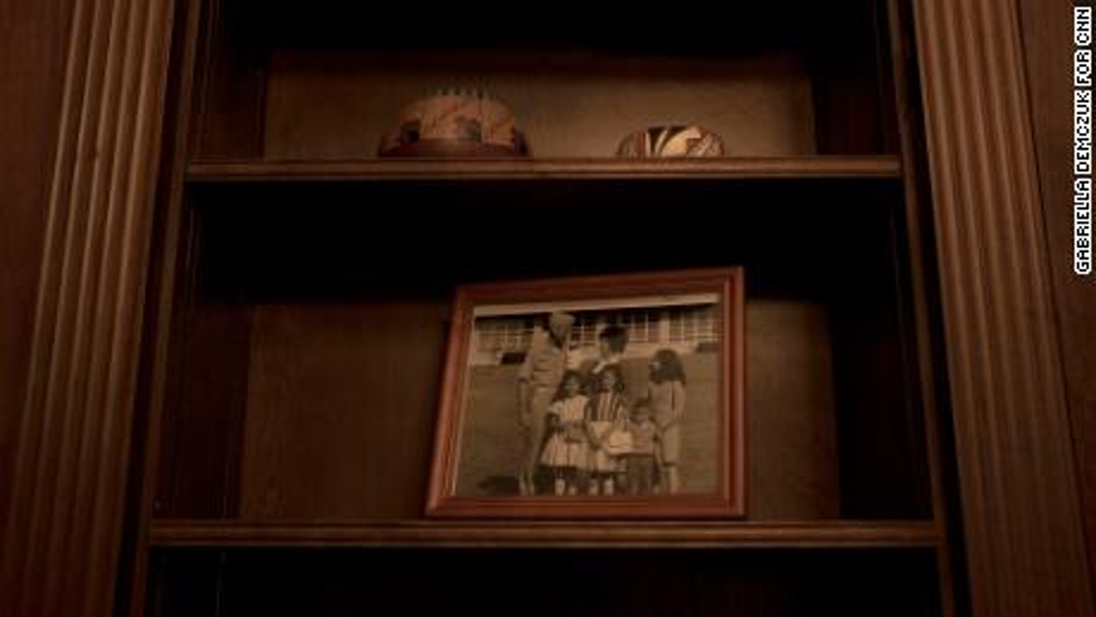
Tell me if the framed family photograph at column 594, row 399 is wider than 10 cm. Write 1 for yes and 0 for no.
1
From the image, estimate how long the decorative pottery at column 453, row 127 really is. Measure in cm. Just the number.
14
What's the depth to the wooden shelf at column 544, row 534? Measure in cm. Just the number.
173
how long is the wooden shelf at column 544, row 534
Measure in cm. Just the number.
75
